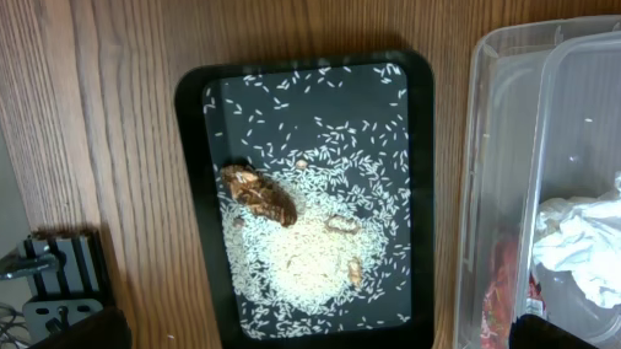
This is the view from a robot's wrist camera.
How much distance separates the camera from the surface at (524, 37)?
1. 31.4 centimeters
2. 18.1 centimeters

1.

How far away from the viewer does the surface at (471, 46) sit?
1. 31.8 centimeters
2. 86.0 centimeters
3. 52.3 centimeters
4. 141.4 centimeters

1.

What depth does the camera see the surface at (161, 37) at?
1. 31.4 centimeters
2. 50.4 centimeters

1.

